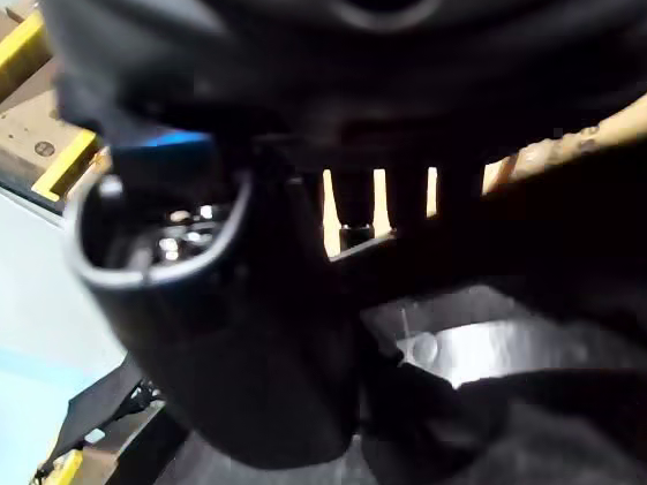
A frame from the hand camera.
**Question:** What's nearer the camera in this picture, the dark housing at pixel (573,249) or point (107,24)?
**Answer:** point (107,24)

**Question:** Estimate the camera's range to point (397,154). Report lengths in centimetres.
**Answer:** 6.2 cm

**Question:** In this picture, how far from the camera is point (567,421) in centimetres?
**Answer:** 7.3 cm

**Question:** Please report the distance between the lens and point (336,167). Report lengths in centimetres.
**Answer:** 6.8 cm

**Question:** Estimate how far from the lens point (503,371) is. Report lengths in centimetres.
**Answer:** 8.5 cm

